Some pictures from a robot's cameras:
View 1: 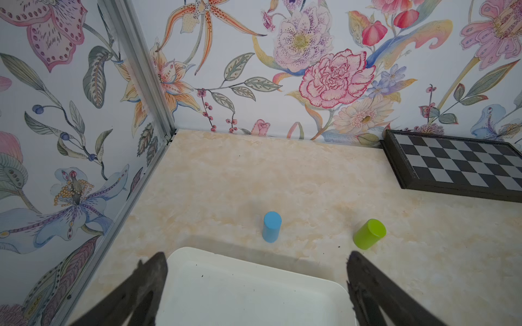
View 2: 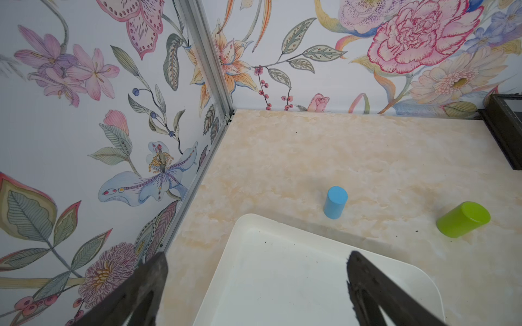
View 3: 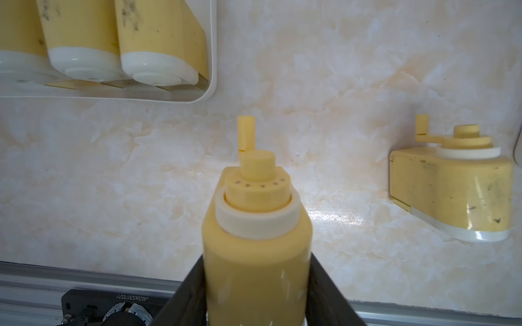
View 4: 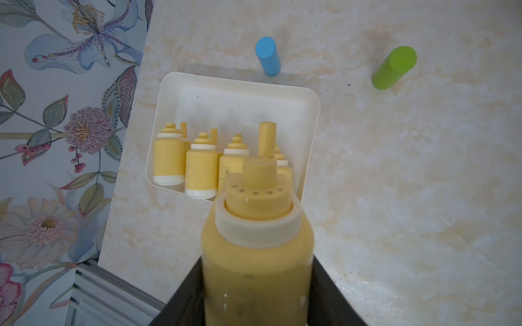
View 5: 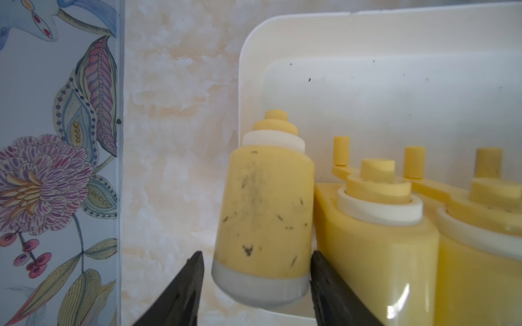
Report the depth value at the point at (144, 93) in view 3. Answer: Roughly 0.212 m
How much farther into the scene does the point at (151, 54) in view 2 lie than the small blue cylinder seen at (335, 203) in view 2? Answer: Roughly 0.049 m
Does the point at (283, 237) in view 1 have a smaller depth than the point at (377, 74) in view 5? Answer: No
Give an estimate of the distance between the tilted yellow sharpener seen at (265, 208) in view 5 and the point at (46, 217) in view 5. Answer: Roughly 0.237 m
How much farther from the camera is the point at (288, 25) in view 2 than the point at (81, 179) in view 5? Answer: 0.182 m
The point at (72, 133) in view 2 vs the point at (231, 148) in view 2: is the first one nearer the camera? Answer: Yes
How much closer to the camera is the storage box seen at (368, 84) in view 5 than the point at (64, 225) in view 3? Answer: 0.107 m
